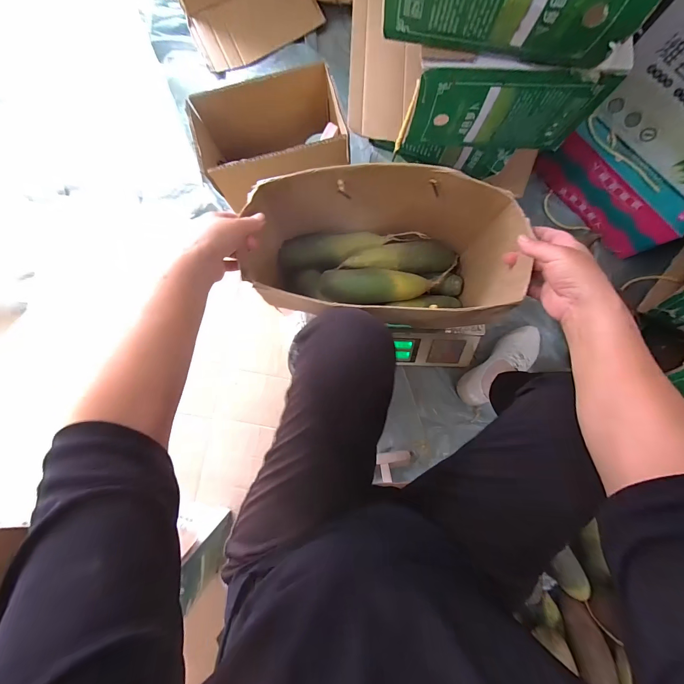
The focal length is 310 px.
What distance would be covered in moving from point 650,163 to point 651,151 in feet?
0.080

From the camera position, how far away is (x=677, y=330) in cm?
63.6

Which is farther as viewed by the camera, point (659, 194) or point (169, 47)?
point (169, 47)

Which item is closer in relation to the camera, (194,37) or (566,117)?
(566,117)

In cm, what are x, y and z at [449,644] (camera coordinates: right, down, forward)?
(6.9, 19.3, 19.6)

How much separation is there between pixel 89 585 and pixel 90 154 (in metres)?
1.004

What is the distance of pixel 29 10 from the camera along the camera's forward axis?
2.652ft

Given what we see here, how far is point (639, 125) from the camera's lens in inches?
24.37

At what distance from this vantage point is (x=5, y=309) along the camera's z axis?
809mm

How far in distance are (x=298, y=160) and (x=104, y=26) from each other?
0.785 m

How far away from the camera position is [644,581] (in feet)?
0.715

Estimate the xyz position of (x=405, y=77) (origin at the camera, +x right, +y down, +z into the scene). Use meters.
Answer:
(0.109, -0.455, 0.526)

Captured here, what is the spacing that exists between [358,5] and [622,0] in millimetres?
420

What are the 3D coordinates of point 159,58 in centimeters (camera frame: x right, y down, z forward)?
(-47.5, -74.0, 79.8)

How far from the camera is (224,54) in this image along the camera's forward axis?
0.804 metres

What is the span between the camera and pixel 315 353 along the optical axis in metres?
0.354

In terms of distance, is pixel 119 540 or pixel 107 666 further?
pixel 119 540

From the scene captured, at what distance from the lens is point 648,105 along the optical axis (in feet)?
1.932

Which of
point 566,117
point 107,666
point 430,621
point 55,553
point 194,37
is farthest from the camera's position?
point 194,37

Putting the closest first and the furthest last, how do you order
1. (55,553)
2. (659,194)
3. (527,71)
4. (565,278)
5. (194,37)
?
(55,553), (565,278), (527,71), (659,194), (194,37)

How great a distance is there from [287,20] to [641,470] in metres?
1.179

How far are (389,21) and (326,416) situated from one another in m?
0.465

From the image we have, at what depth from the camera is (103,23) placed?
0.797 m
